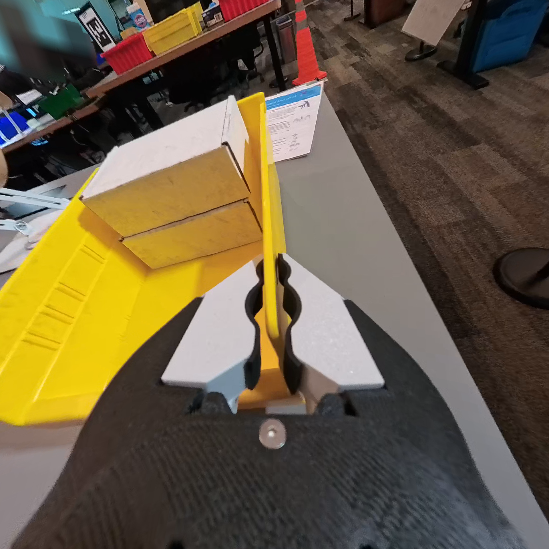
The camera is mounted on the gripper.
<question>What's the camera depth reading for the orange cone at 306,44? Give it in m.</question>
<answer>2.332m from the camera.</answer>
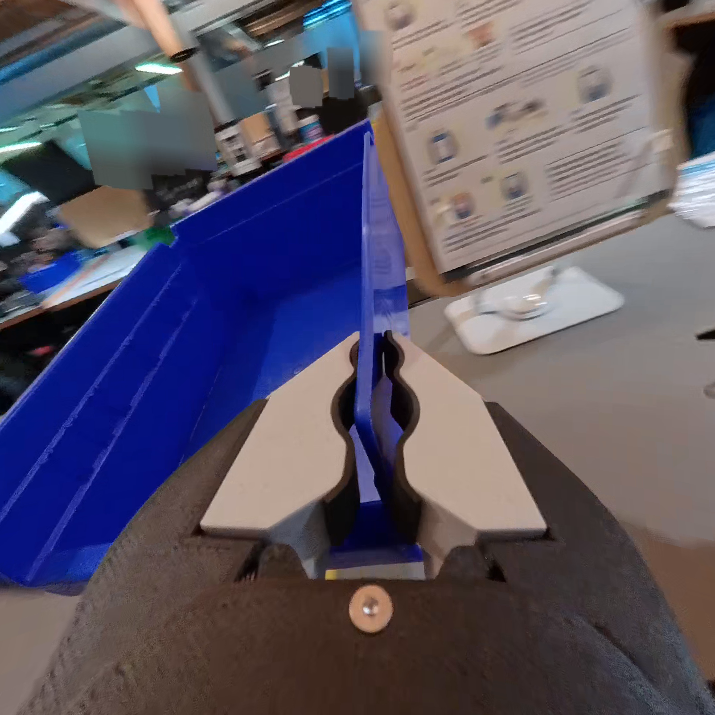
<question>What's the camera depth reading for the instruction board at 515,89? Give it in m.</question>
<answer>0.397m from the camera.</answer>
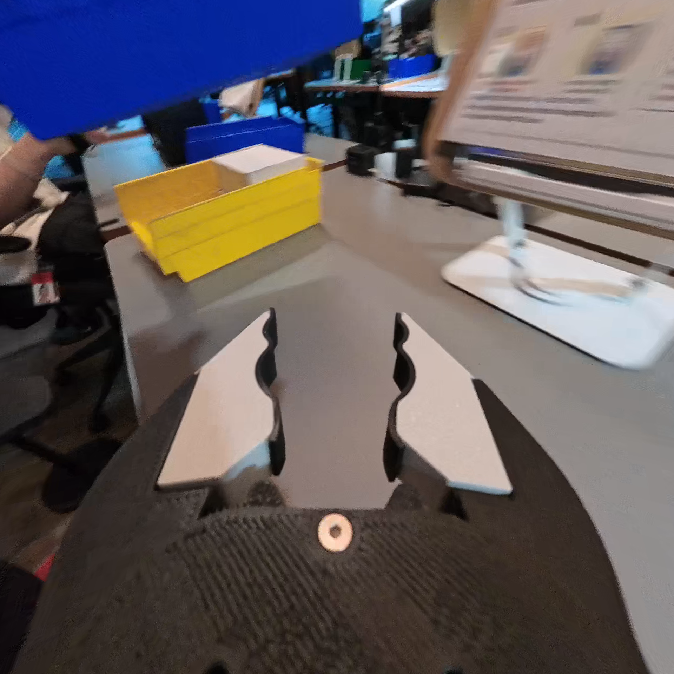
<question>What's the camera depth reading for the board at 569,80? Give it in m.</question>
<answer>0.215m from the camera.</answer>
